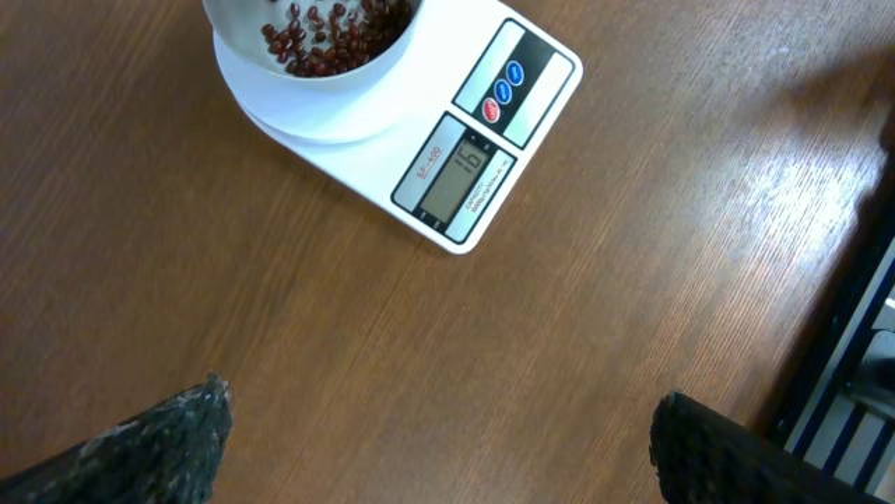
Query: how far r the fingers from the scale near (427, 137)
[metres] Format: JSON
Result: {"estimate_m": 0.221}
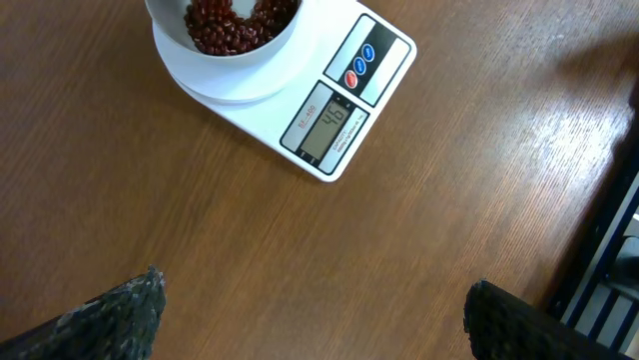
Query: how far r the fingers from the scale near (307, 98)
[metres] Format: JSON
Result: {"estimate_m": 0.221}
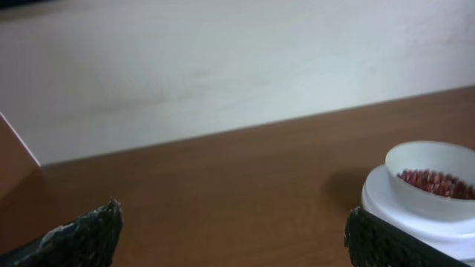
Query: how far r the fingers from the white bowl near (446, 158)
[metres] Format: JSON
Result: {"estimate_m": 0.383}
